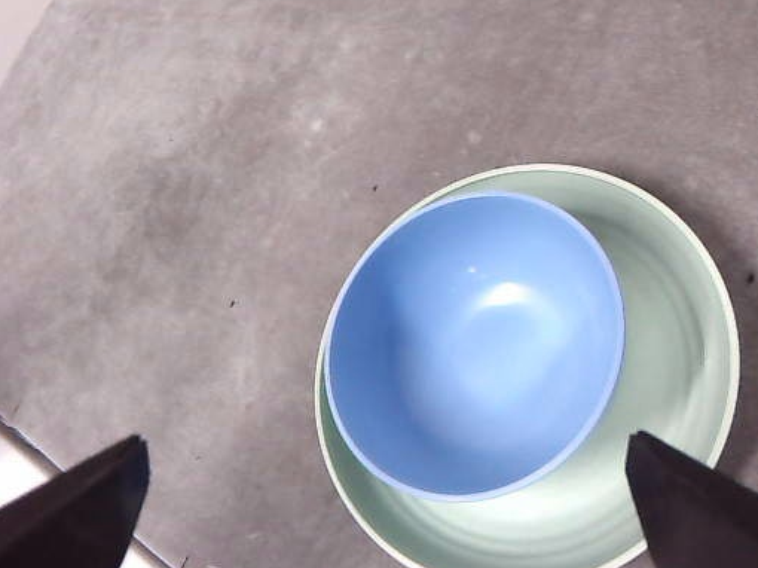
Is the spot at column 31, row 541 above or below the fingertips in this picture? Below.
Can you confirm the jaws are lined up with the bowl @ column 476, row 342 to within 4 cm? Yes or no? No.
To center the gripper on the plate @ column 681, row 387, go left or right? Right.
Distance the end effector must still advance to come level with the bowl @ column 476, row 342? 20.6 cm.
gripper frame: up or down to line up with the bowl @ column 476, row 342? Down.
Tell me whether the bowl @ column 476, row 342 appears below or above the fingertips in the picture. Above.
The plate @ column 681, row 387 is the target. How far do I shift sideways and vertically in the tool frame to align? 12.5 cm right, 7.0 cm down.
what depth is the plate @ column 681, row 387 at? 28.9 cm.
